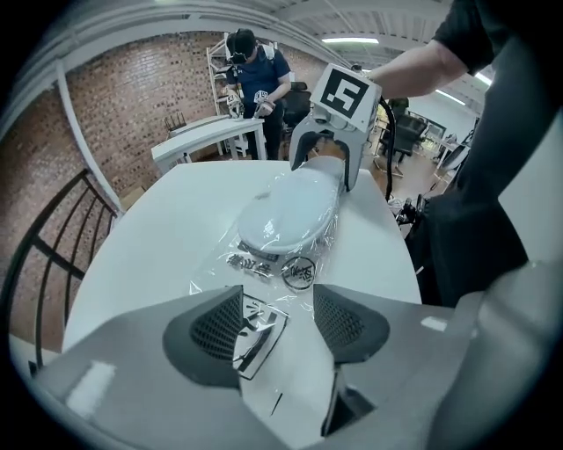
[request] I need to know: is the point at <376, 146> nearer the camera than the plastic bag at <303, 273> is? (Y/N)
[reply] N
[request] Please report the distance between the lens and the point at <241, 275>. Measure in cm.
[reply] 14.4 cm
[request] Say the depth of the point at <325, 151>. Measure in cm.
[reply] 228.2 cm
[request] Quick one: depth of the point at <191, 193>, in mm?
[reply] 256 mm
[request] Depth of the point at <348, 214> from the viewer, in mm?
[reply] 202 mm
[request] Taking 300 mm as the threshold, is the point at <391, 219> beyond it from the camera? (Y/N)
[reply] N
